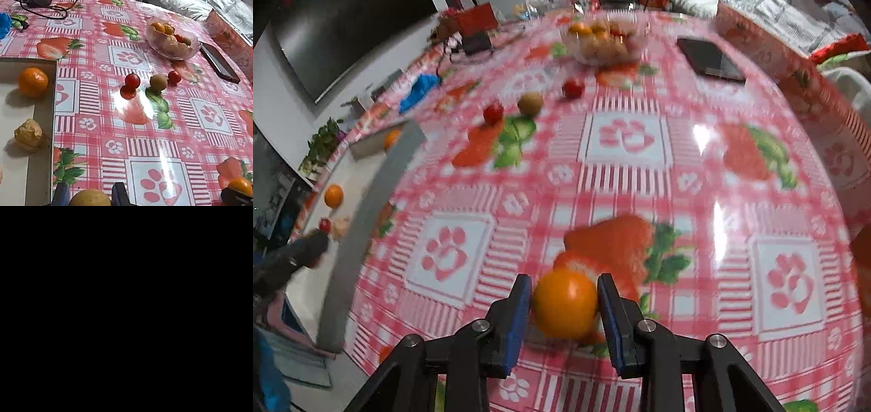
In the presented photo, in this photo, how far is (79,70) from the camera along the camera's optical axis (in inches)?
11.87

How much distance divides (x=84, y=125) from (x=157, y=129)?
9.2 centimetres

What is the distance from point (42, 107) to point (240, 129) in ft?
1.035

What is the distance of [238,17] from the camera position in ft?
5.502

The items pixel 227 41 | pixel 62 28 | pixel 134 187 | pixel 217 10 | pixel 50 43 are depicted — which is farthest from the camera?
pixel 217 10

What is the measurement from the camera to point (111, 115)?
255 millimetres

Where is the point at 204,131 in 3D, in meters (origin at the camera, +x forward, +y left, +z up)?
(0.289, -0.115, -0.038)

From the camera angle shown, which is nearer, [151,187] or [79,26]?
[151,187]

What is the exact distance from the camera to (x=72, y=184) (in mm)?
175

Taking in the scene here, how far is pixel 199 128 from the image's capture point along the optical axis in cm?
28.9

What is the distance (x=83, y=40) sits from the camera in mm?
376

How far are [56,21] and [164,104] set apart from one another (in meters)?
0.297

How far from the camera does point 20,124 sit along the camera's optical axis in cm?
20.2

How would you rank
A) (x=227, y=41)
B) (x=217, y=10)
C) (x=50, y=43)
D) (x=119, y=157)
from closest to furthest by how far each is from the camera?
(x=119, y=157)
(x=50, y=43)
(x=227, y=41)
(x=217, y=10)

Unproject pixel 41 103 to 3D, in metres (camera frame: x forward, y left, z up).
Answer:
(0.230, 0.099, 0.001)

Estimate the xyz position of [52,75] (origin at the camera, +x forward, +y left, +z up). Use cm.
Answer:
(24.9, 9.1, 3.6)

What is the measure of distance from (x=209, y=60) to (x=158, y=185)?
1.257ft

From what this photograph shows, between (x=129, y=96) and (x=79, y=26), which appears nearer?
(x=129, y=96)

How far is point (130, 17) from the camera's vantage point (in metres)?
0.553

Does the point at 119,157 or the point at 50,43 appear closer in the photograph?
the point at 119,157

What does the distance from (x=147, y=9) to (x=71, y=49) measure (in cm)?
43.3

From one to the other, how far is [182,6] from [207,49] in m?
1.378

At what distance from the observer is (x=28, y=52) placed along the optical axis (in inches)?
12.04
